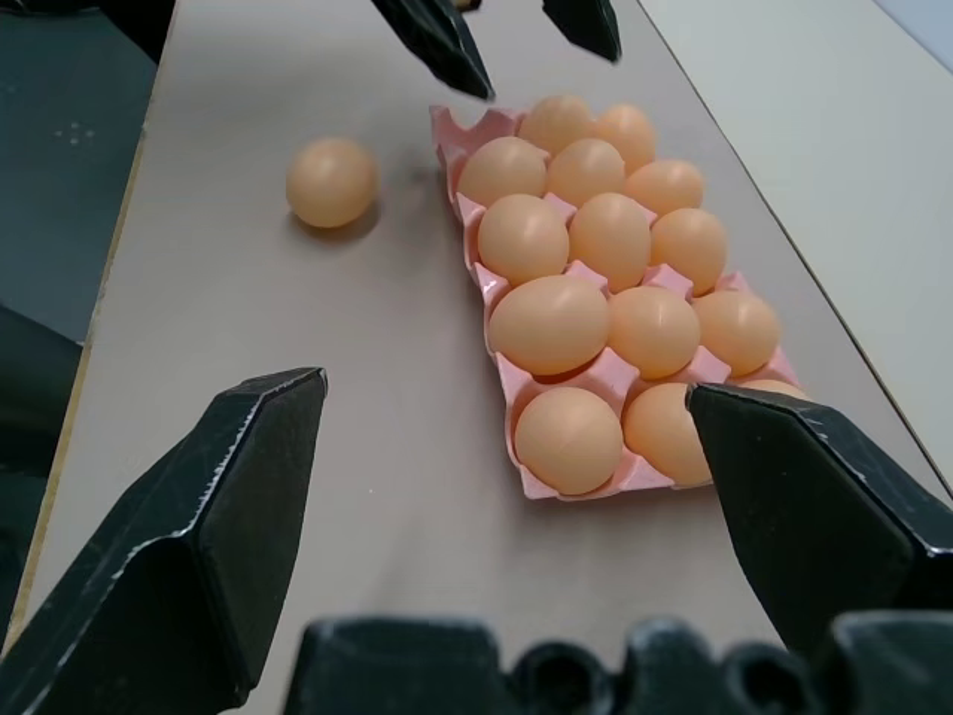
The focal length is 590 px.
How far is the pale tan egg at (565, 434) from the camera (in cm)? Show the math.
Physical size ~ 3.8 cm
Edges: (532, 401), (608, 477)
Size in the image = sqrt((608 - 532)**2 + (477 - 401)**2) = 107 px
Distance from the camera = focal length * physical size / size in the image = 590 * 3.8 / 107 = 21.0 cm
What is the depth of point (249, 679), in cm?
6.6
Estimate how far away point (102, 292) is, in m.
0.242
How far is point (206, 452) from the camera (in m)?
0.065
